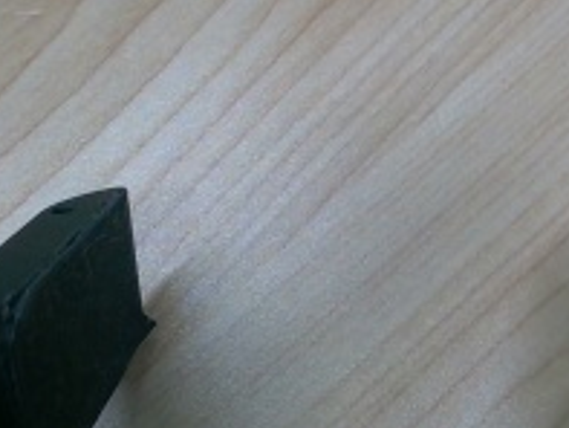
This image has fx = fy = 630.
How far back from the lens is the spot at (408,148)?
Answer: 12.2 centimetres or so.
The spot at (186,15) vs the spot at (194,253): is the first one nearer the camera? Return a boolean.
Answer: false
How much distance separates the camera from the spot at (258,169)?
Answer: It's 12.2 centimetres away.
